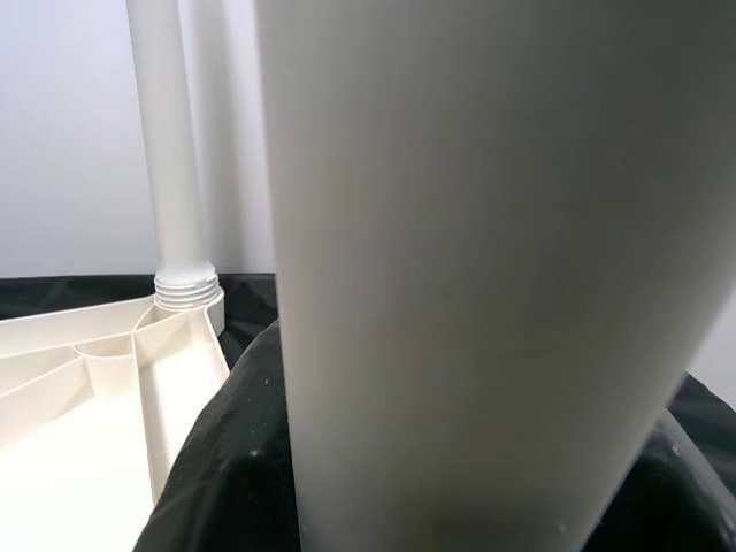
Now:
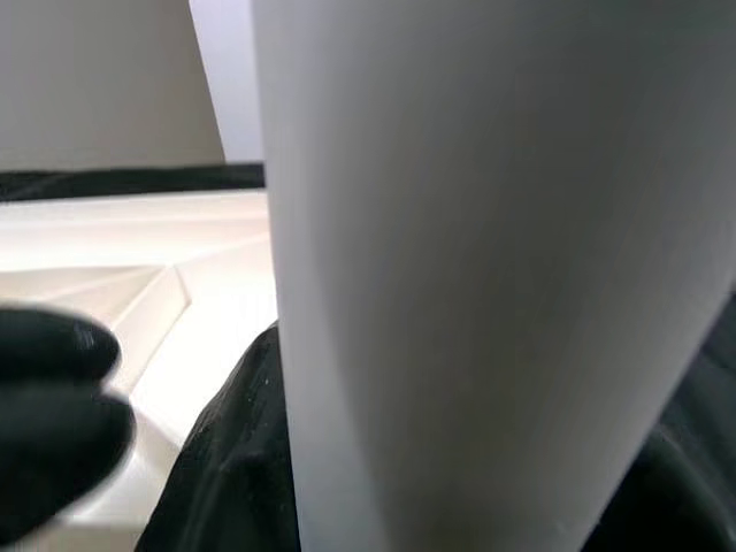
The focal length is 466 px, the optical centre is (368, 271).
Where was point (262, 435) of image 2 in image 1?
on the gripper
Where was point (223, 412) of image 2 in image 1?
on the gripper
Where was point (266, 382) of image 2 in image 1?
on the gripper
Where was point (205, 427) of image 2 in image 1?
on the gripper
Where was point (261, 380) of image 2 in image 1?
on the gripper
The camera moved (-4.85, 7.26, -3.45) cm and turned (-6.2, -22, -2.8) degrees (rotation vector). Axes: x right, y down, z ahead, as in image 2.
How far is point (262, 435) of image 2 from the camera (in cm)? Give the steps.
Same point in image 1: it moves with the camera, so can't triangulate
Estimated depth ≈ 6.2 cm
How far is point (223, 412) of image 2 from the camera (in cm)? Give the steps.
Same point in image 1: it moves with the camera, so can't triangulate
Estimated depth ≈ 6.4 cm
